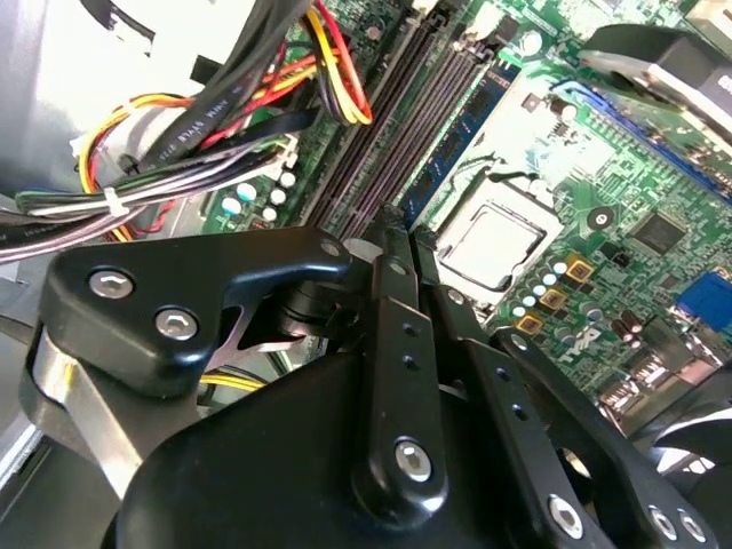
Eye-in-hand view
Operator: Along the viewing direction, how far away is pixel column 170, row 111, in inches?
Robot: Close to 7.5 in.
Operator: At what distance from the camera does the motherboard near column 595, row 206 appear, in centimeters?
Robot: That's 20.2 cm.
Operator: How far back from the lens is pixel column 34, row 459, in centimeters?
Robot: It's about 19.2 cm away.
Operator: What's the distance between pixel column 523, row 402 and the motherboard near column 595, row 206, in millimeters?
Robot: That's roughly 148 mm.
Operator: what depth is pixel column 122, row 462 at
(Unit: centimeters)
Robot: Pixel column 122, row 462 sits about 6.3 cm away.
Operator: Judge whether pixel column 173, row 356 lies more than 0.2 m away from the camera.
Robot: No
